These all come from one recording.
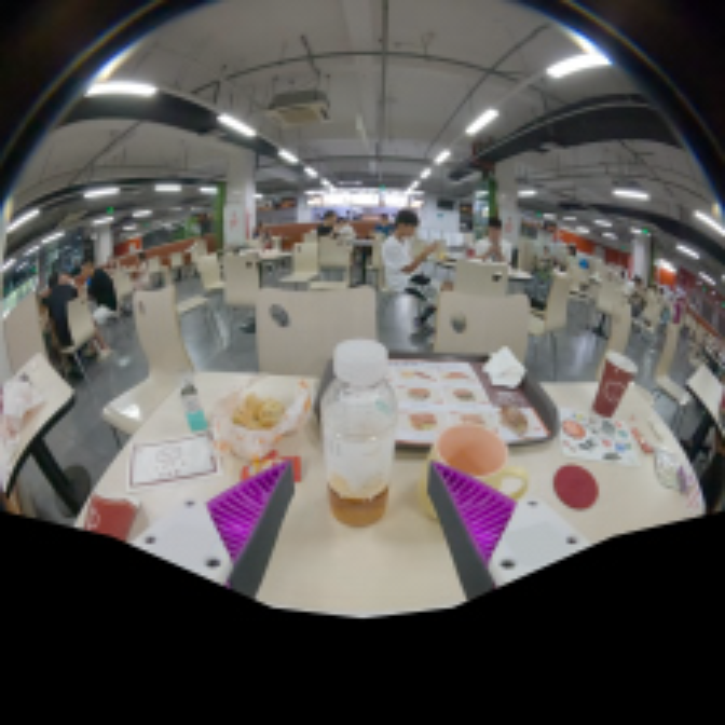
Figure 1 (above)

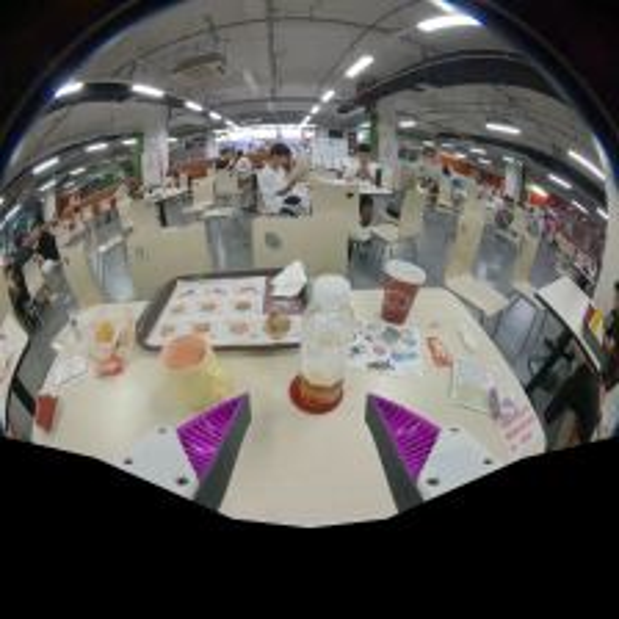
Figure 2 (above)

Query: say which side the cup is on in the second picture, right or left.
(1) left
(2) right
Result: 1
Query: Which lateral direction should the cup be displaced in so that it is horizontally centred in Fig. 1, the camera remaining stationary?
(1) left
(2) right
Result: 1
